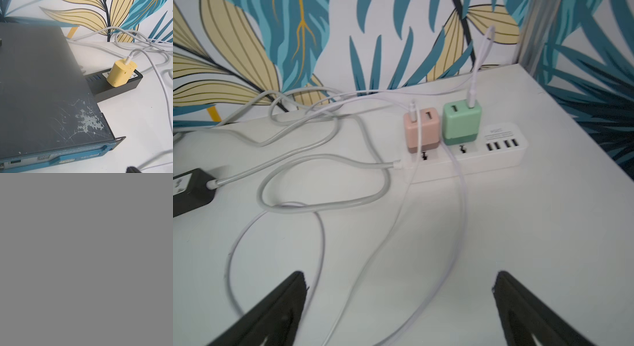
camera-to-spot at 147,18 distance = 611mm.
the spot at 59,48 compared to the spot at 66,93, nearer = The spot at 66,93.
the spot at 158,84 range from camera = 467mm.
depth to the spot at 70,31 = 497mm.
est. distance the spot at 158,84 to the spot at 151,34 = 278mm.
lens-to-spot at 151,34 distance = 675mm.
the spot at 120,1 depth from viewpoint = 513mm.
